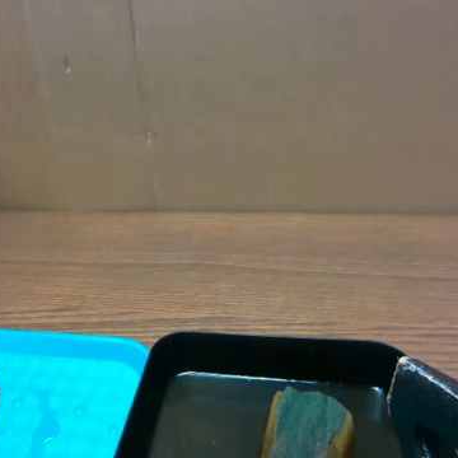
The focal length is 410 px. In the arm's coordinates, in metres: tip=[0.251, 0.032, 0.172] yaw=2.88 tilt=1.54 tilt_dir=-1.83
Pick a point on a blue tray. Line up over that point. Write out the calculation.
Blue tray: at (43, 370)
Spot straight below the gripper: below the picture
Error right in the picture ~ -0.139 m
Error up in the picture ~ 0.193 m
Picture right, in the arm's axes = (cos(yaw), sin(yaw)) = (cos(2.88), sin(2.88)) = (-0.966, 0.259)
Picture up, in the arm's axes = (-sin(yaw), cos(yaw)) = (-0.259, -0.966)
Move = error right * picture right + error up * picture up = -0.139 * (-0.966, 0.259) + 0.193 * (-0.259, -0.966) = (0.084, -0.222) m
Goal = tip + move = (0.251, 0.032) + (0.084, -0.222) = (0.335, -0.190) m
Length of the move = sqrt(0.084**2 + (-0.222)**2) = 0.237 m
Lined up before moving (within 0.02 m)? 0.237 >= 0.02, so no
